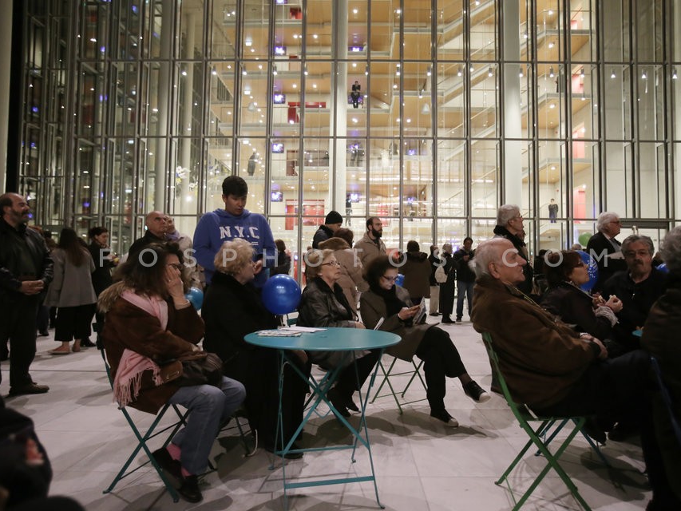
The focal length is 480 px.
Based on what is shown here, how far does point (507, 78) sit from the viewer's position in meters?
14.4

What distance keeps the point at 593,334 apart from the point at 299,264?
10982mm

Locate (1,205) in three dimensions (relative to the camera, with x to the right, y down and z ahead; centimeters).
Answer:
(-304, -45, 441)

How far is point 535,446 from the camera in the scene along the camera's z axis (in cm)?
337

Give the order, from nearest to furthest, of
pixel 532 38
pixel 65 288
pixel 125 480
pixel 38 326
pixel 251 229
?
1. pixel 125 480
2. pixel 251 229
3. pixel 65 288
4. pixel 38 326
5. pixel 532 38

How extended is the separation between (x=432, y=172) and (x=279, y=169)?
4592 mm

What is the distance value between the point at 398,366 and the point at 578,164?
435 inches

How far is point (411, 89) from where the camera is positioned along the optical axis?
49.4 feet

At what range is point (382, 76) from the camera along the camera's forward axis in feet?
49.6

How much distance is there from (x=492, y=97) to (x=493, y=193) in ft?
9.95

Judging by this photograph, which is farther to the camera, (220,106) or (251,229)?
(220,106)

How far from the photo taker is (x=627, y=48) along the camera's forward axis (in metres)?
14.3

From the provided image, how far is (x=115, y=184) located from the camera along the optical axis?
14.7 meters

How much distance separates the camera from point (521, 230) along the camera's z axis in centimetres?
446

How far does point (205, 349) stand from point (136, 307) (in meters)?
0.82

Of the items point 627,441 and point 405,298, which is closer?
point 627,441

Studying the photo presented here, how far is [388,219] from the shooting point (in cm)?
1440

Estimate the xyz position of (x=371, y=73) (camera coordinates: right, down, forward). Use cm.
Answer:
(98, -567, 1505)

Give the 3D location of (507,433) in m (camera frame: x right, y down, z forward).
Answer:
(1.28, 1.36, 3.65)

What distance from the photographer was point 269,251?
4.44 meters

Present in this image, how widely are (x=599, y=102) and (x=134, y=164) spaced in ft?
45.5

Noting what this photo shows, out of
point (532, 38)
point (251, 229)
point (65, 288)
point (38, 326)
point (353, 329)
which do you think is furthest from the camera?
point (532, 38)

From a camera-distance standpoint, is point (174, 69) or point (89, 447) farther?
point (174, 69)
